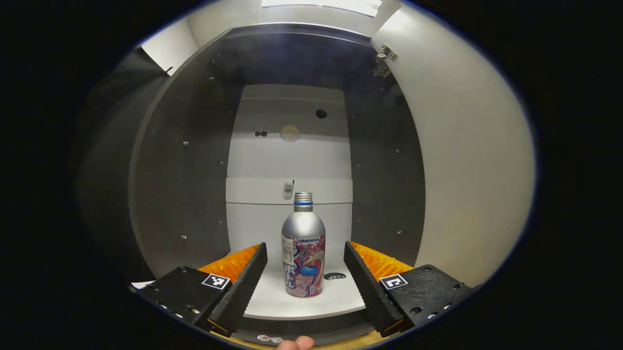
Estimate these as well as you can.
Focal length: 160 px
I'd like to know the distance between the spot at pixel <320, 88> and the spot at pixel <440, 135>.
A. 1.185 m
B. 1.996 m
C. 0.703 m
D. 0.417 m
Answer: D
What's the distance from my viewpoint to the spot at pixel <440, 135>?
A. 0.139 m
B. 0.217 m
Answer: A
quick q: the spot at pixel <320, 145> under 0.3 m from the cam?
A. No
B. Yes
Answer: A
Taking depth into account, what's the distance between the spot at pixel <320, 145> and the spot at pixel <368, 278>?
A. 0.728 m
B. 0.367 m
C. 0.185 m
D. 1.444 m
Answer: B
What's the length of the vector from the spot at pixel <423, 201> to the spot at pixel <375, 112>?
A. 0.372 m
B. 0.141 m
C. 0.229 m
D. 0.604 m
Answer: C
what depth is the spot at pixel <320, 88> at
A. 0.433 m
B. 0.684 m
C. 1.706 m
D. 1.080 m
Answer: A
